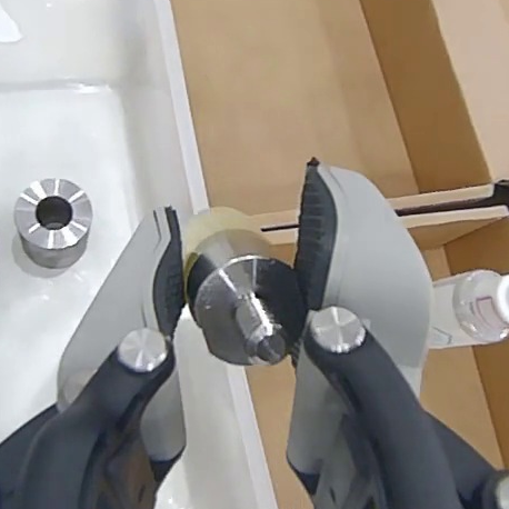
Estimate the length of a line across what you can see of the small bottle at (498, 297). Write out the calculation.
Physical size ~ 3.7 cm
Endpoints: (496, 272), (503, 340)
Size in pixels = sqrt((503 - 496)**2 + (340 - 272)**2) = 68 px
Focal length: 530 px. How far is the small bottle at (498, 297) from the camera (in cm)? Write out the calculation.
Distance from the camera = focal length * physical size / size in pixels = 530 * 3.7 / 68 = 28.8 cm
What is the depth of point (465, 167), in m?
0.373
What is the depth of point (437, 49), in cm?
38.8
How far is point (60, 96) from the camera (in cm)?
34.7
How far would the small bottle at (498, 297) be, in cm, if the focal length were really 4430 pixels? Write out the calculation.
Distance from the camera = focal length * physical size / size in pixels = 4430 * 3.7 / 68 = 241.0 cm
